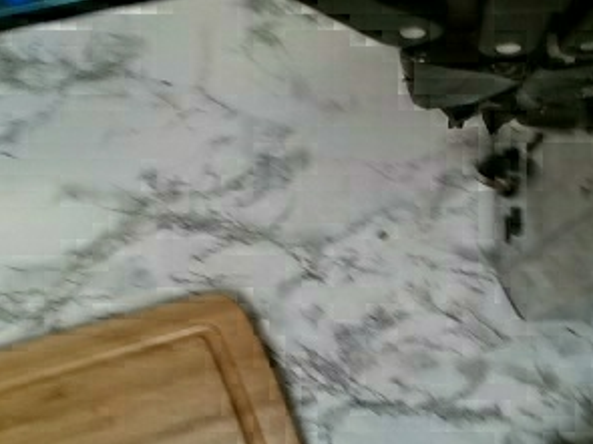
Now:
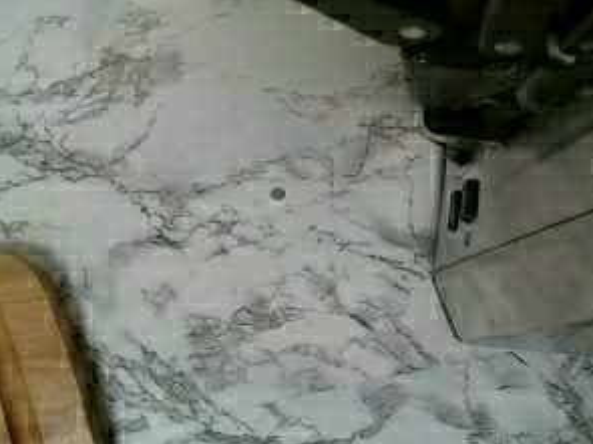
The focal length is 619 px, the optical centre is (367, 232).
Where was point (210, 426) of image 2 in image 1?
[356, 397]
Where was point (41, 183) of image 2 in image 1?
[228, 249]
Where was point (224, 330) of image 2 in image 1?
[358, 332]
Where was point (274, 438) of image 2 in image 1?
[401, 402]
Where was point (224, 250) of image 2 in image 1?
[351, 278]
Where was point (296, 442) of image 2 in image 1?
[416, 403]
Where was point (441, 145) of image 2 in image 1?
[492, 186]
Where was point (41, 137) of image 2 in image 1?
[225, 218]
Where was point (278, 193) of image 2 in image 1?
[382, 235]
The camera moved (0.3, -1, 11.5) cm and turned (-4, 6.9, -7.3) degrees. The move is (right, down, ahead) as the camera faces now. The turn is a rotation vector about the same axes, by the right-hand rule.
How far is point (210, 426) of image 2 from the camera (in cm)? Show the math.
In image 1: (356, 397)
Lens distortion: small
With the camera's turn undone = (356, 397) rotated by (4, -6.9, 7.3) degrees = (264, 346)
Disparity in y = 346 - 426 = -80 px
Pixels from centre = 346 - 232 = 114 px
Depth = (focal length · move down - pixels from centre · move ahead) / disparity = (619 · (-1) - 114 · 11.5) / (-80) = (-619 - 1311) / (-80) = -1930 / (-80) = 24.1 cm
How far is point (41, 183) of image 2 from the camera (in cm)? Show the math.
In image 1: (228, 249)
Lens distortion: small
With the camera's turn undone = (228, 249) rotated by (4, -6.9, 7.3) degrees = (149, 182)
Disparity in x = 149 - 41 = 108 px
Pixels from centre = 149 - 367 = -218 px
Depth = (focal length · move right - pixels from centre · move ahead) / disparity = (619 · 0.3 - (-218) · 11.5) / 108 = (185.7 - (-2507)) / 108 = 2692.7 / 108 = 24.9 cm
